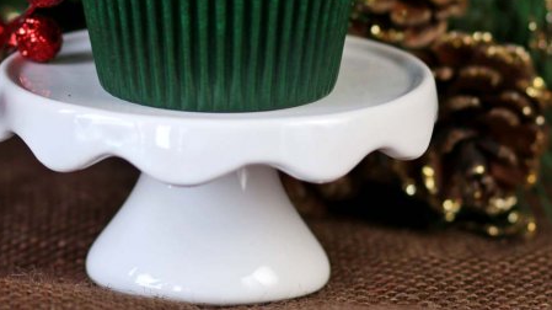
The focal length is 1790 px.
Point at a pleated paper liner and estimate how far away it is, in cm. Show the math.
Pixel: (219, 37)
Edge pixels: (91, 37), (344, 35)
Span in pixels = sqrt((344 - 91)^2 + (37 - 35)^2) = 253 px
Real span: about 6.2 cm
Distance from the camera = focal length * real span / span in pixels = 1790 * 6.2 / 253 = 43.9 cm
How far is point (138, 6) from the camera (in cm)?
43.6
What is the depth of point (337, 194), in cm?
51.6
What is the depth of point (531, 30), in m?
0.519
